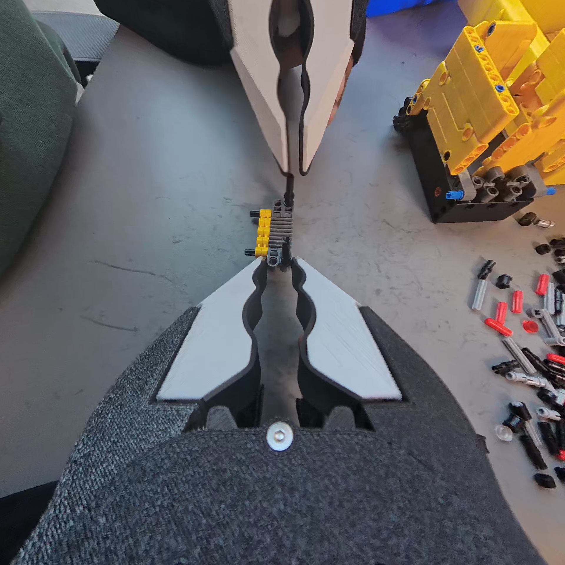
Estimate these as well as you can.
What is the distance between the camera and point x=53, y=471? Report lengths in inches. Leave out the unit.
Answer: 5
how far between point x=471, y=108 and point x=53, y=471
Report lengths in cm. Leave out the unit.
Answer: 30
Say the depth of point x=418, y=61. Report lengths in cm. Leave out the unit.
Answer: 24
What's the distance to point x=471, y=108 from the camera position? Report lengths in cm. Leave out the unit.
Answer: 13
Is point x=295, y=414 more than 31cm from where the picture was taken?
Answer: nope
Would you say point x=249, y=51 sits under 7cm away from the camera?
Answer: nope
